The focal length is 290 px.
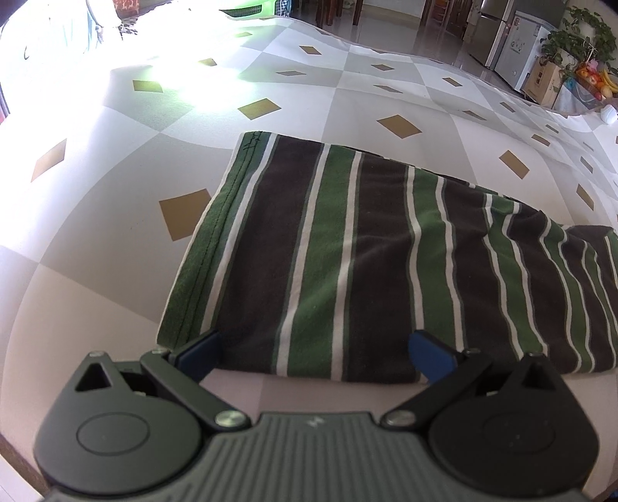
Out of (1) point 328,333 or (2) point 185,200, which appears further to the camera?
(2) point 185,200

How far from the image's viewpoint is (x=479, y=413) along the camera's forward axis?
0.188 feet

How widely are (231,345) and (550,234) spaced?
0.29m

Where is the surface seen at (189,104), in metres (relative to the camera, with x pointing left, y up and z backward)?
(0.162, 0.210, -0.303)

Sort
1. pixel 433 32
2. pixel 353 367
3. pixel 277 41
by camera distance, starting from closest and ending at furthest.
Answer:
1. pixel 353 367
2. pixel 277 41
3. pixel 433 32

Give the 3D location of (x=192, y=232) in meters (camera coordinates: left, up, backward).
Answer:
(0.089, 0.025, -0.195)

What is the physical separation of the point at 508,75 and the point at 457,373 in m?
2.71

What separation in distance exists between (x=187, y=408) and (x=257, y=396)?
8.0 centimetres

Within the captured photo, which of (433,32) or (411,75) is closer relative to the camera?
(411,75)

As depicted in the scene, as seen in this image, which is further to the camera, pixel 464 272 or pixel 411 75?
pixel 411 75

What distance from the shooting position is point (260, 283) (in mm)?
171

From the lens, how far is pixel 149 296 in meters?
0.16

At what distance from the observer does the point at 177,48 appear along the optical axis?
425 millimetres

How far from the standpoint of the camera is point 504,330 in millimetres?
164

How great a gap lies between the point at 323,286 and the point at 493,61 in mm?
2963

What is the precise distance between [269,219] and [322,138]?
0.13 meters

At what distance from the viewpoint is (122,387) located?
6.8 centimetres

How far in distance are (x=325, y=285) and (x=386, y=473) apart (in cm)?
12.9

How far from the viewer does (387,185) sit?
22.7 cm

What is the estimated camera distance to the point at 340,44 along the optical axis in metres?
0.60

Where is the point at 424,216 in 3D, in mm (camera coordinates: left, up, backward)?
(-84, 39, -208)

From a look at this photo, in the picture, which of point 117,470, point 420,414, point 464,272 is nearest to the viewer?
point 117,470

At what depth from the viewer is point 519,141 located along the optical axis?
34.9cm
